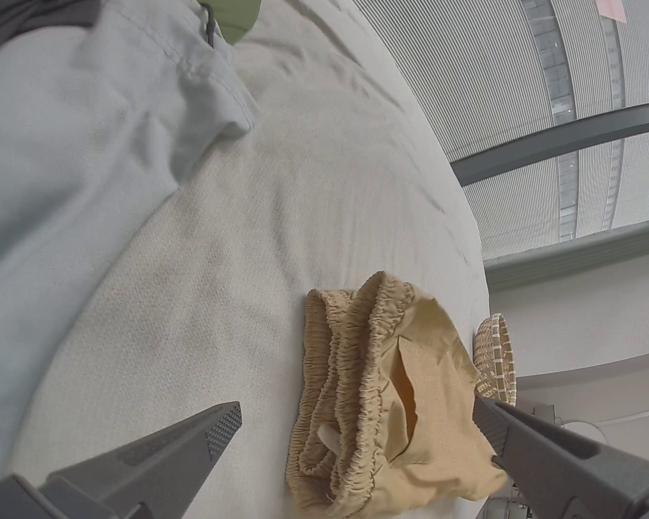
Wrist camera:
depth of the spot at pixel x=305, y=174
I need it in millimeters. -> The distance between the lens and the spot at pixel x=305, y=174 is 214 millimeters.
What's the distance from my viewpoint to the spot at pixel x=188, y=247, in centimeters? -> The depth of the spot at pixel x=188, y=247 is 12.5 centimeters.
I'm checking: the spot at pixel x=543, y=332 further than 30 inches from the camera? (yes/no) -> yes
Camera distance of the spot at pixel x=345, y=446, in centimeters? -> The distance from the camera to the spot at pixel x=345, y=446 is 11.2 centimeters.
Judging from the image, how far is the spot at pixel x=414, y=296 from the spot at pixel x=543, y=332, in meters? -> The spot at pixel x=414, y=296 and the spot at pixel x=543, y=332 are 2.049 meters apart.
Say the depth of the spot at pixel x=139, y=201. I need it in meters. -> In camera coordinates, the spot at pixel x=139, y=201 has a depth of 0.104 meters.
